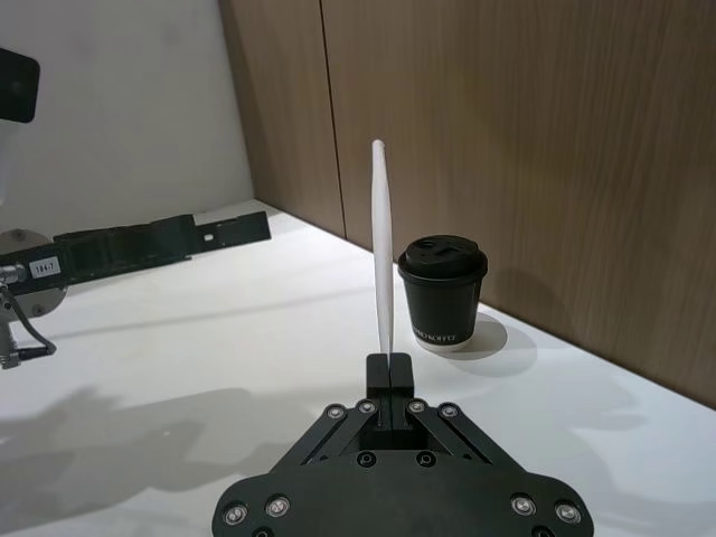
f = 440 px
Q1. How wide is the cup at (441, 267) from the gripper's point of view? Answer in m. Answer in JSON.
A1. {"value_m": 0.071}

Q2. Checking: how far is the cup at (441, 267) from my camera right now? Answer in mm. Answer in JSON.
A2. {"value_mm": 417}

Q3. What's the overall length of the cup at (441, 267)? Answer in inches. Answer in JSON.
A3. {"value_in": 4.7}

